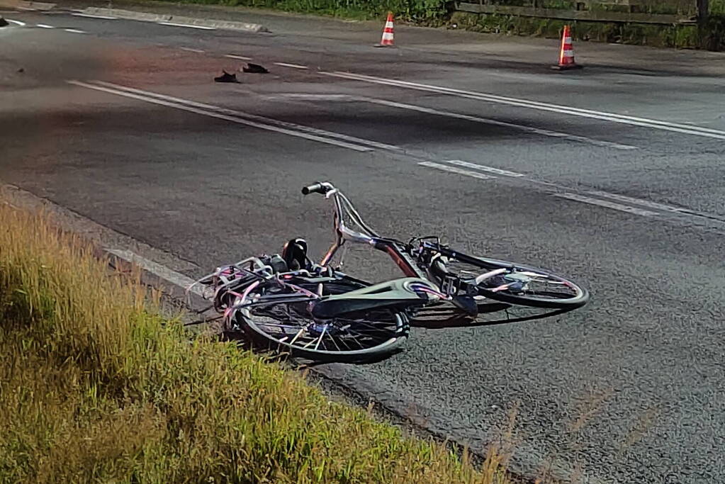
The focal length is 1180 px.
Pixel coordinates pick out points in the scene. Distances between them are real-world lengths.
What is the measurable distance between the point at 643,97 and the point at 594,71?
3731 mm

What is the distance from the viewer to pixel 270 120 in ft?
45.0

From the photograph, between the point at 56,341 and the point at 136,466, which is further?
the point at 56,341

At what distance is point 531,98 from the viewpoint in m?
16.1

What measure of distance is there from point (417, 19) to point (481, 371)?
86.8 feet

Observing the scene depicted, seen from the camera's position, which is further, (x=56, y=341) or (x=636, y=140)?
(x=636, y=140)

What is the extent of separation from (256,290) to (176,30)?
23336mm

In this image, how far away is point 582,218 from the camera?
8.80 meters

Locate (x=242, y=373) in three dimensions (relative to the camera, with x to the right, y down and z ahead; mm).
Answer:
(-476, 524, 4703)

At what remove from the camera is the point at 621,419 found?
16.3ft

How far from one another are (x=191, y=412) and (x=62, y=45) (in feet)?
68.0

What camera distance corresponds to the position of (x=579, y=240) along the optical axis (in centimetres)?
812

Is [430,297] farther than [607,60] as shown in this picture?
No

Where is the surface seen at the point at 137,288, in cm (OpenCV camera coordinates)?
(-108, 23, 570)

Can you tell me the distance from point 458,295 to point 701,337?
50.1 inches

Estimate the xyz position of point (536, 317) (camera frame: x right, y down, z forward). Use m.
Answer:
(0.95, 0.41, 6.43)

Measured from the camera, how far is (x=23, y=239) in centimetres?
624

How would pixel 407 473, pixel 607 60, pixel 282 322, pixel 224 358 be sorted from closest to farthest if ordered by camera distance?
pixel 407 473, pixel 224 358, pixel 282 322, pixel 607 60

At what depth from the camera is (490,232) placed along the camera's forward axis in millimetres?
8320

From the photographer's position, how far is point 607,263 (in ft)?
24.7

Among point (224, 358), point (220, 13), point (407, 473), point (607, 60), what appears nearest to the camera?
point (407, 473)

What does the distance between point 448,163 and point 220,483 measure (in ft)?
25.1

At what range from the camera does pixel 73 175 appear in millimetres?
10500
